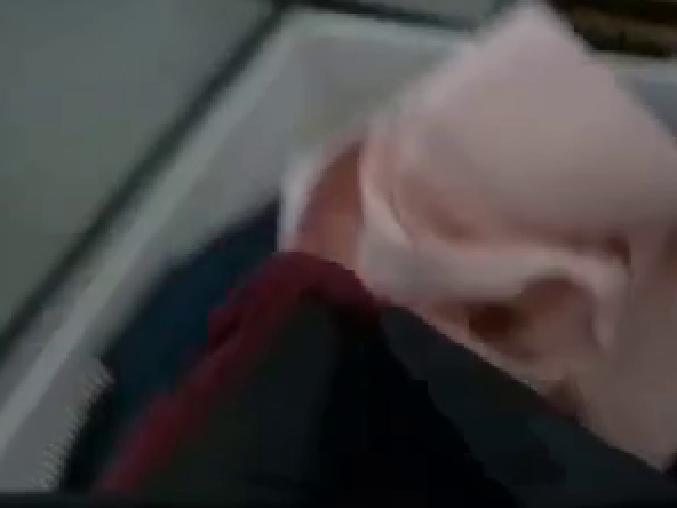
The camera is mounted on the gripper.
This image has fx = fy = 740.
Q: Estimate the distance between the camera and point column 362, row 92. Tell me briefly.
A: 1.4 feet or so.
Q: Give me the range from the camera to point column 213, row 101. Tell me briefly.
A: 5.8 feet, roughly.
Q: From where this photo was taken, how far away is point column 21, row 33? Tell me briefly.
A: 6.9 feet, roughly.
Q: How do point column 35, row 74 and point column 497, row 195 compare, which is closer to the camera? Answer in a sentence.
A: Pretty sure it's point column 497, row 195.
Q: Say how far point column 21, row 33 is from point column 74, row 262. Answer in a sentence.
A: That's roughly 3.0 feet.
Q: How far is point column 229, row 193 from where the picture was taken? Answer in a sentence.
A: I'd say 1.3 feet.
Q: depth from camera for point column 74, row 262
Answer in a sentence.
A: Point column 74, row 262 sits about 5.3 feet away.
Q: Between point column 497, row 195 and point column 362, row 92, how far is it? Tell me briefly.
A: Somewhere around 0.8 feet.
